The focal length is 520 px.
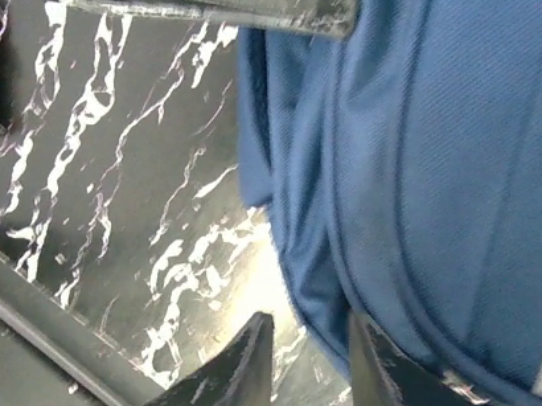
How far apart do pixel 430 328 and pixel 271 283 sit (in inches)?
6.89

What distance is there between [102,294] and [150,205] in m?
0.07

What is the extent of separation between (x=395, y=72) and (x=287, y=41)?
0.06m

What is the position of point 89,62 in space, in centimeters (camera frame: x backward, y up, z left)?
(-36.7, 9.3, 12.1)

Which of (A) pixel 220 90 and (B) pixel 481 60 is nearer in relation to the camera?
(B) pixel 481 60

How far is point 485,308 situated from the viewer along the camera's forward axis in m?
0.13

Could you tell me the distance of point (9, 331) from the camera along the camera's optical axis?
381mm

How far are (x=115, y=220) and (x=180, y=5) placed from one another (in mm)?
217

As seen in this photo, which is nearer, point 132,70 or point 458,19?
point 458,19

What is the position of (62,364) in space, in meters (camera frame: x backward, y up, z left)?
(-0.361, -0.111, 0.143)

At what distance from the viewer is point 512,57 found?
126 millimetres

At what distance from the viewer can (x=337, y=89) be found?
0.539 feet

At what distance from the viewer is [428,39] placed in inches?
5.27

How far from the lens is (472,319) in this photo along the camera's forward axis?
0.13m

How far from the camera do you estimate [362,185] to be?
16.0cm

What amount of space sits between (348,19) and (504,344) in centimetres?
10.2

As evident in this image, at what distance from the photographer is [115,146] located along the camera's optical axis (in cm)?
35.4

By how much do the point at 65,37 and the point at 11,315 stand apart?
0.653 feet

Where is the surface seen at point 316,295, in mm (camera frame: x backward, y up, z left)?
(-183, -33, -16)

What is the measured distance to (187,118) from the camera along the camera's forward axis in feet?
1.09

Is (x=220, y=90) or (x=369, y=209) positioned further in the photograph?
(x=220, y=90)
